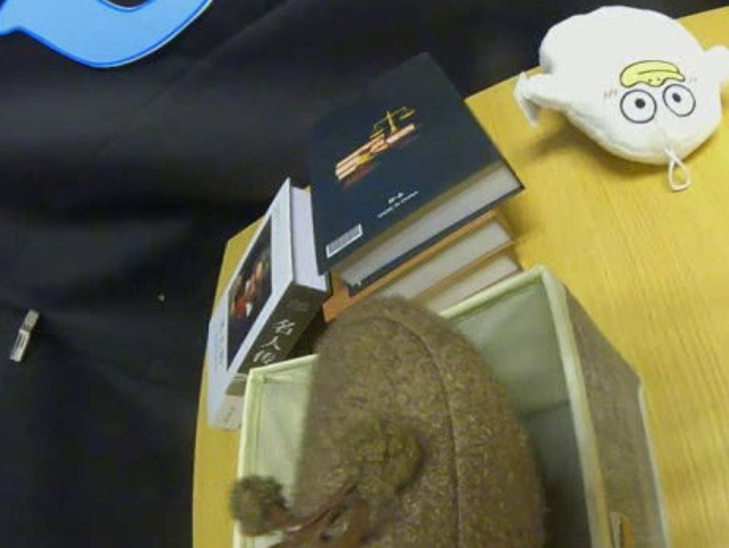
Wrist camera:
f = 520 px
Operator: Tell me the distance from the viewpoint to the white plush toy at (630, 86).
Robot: about 0.347 metres
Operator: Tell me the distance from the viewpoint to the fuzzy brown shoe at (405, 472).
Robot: about 0.124 metres
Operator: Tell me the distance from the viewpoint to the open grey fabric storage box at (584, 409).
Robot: about 0.158 metres
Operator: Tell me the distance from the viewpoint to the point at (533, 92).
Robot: about 0.395 metres
